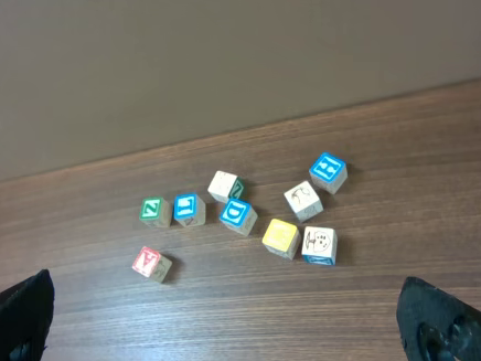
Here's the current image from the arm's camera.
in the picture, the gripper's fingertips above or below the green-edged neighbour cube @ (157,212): below
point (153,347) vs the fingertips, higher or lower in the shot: lower
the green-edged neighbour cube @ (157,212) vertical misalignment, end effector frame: 7 inches down
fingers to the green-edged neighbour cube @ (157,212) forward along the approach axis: 13 inches
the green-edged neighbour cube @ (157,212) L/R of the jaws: left
